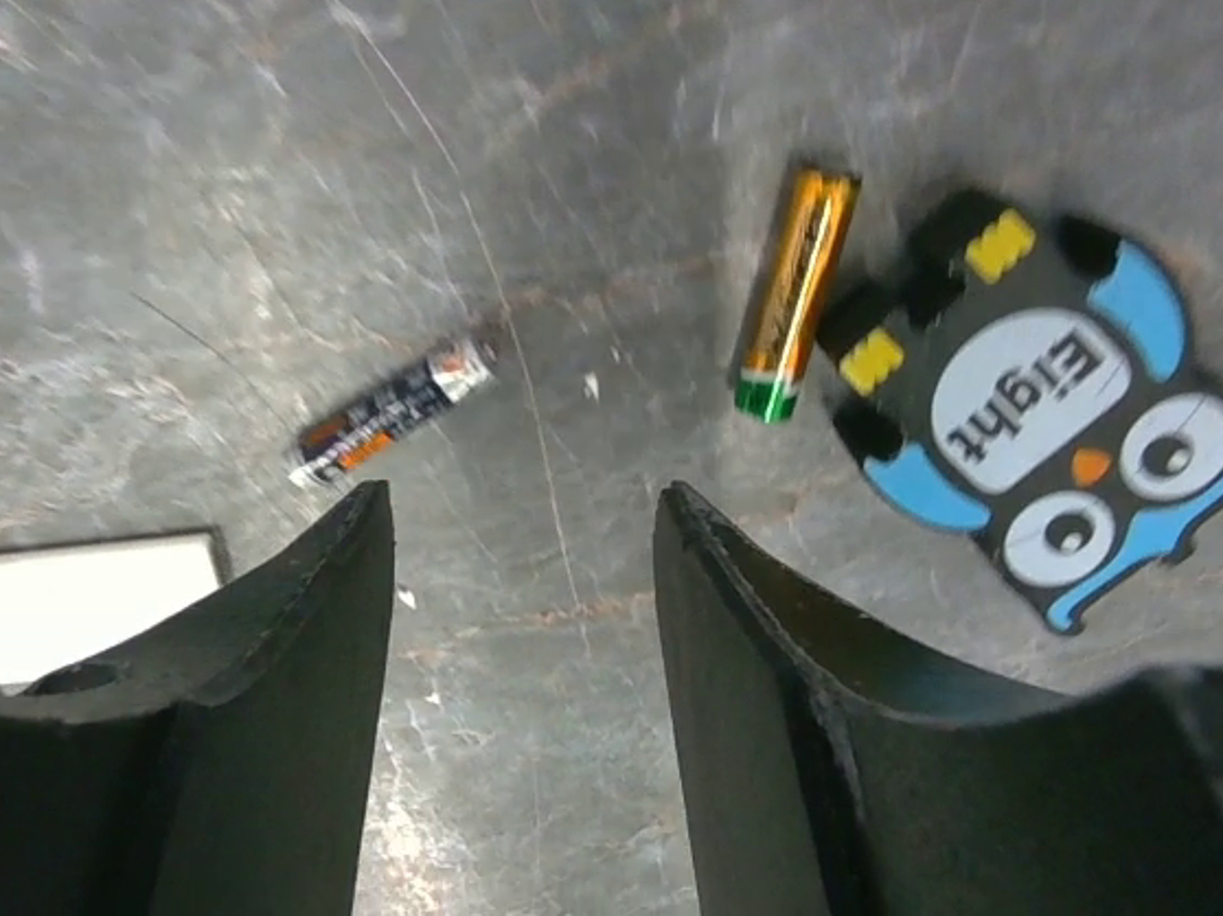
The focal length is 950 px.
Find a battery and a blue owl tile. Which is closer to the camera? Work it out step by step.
Battery: at (426, 388), depth ~ 17.1 cm
Blue owl tile: at (1039, 424), depth ~ 14.9 cm
Comparison: 14.9 < 17.1
Answer: blue owl tile
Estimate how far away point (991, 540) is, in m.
0.16
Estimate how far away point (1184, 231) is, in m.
0.16
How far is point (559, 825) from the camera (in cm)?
20.5
